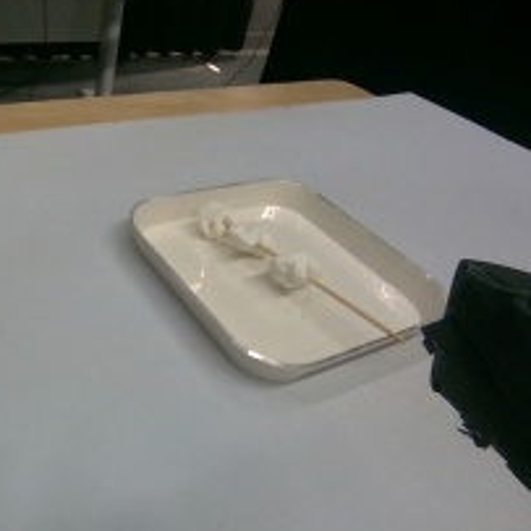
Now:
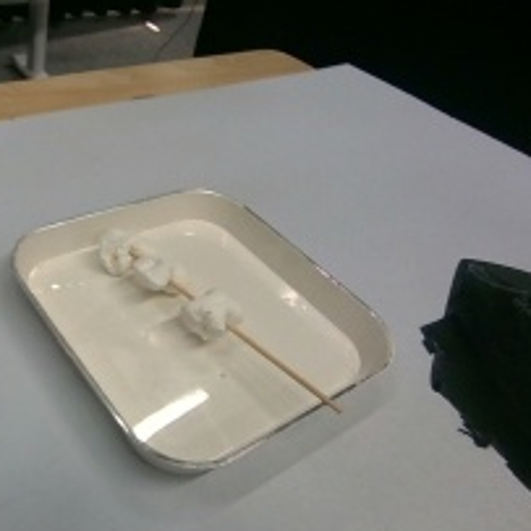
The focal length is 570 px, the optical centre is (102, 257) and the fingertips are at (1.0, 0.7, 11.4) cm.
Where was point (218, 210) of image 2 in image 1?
[295, 198]
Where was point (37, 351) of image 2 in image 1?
[152, 289]
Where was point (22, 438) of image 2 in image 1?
[144, 346]
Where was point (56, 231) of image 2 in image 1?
[163, 203]
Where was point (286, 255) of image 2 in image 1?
[354, 232]
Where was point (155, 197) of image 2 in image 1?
[243, 183]
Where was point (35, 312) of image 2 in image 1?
[147, 262]
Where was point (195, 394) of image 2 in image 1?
[281, 328]
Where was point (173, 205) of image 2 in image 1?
[258, 191]
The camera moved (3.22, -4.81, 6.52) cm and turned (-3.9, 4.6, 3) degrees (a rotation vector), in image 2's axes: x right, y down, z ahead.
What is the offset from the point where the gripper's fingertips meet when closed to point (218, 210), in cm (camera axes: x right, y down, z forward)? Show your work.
Same point in image 1: (295, 198)
Lens distortion: small
Without the rotation = (295, 198) rotated by (3.9, -4.6, -3) degrees = (243, 152)
Parallax in y = 152 - 210 = -58 px
Pixels from centre = 152 - 257 = -105 px
Depth = (focal length * move down - pixels from centre * move ahead) / parallax = (570 * (-4.81) - (-105) * 6.52) / (-58) = (-2741.7 - (-684.6)) / (-58) = -2057.1 / (-58) = 35.5 cm
Right of the camera = (x - centre x) * depth / focal length = (218 - 102) * 35.5 / 570 = 7.2 cm
Down from the camera = (y - centre y) * depth / focal length = (210 - 257) * 35.5 / 570 = -2.9 cm
From the fingertips = (right, down, depth) - fingertips = (7.2, -2.9, 35.5) - (1.0, 0.7, 11.4) = (6.2, -3.6, 24.1) cm
Would the fingertips close on that exact spot? no
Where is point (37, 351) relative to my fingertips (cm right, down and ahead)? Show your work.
Same point in image 1: (152, 289)
Lens distortion: small
Without the rotation = (152, 289) rotated by (3.9, -4.6, -3) degrees = (107, 249)
Parallax in y = 249 - 351 = -102 px
Pixels from centre = 249 - 257 = -8 px
Depth = (focal length * move down - pixels from centre * move ahead) / parallax = (570 * (-4.81) - (-8) * 6.52) / (-102) = (-2741.7 - (-52.16)) / (-102) = -2689.54 / (-102) = 26.4 cm
Right of the camera = (x - centre x) * depth / focal length = (37 - 102) * 26.4 / 570 = -3.0 cm
Down from the camera = (y - centre y) * depth / focal length = (351 - 257) * 26.4 / 570 = 4.4 cm
From the fingertips = (right, down, depth) - fingertips = (-3.0, 4.4, 26.4) - (1.0, 0.7, 11.4) = (-4.0, 3.7, 15.0) cm
Would the fingertips close on that exact spot? no
